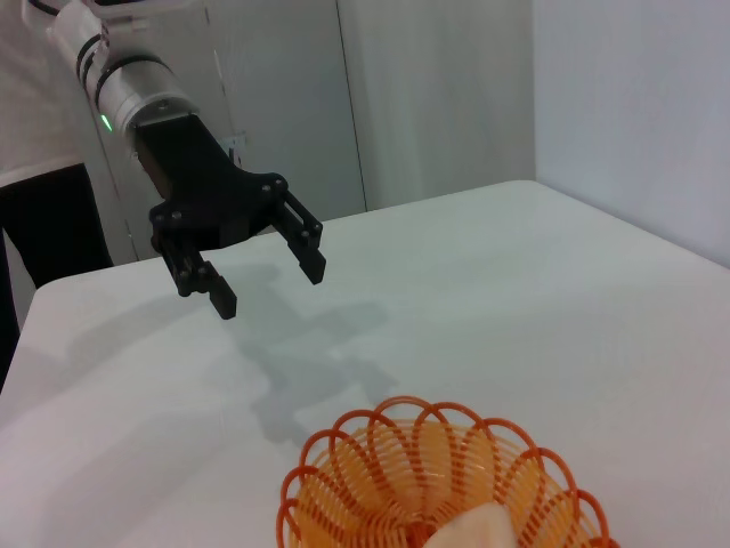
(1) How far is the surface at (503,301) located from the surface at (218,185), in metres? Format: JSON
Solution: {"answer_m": 0.296}
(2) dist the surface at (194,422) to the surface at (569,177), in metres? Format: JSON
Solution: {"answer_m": 0.563}
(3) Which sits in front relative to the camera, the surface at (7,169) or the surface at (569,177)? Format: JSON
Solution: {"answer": "surface at (569,177)"}
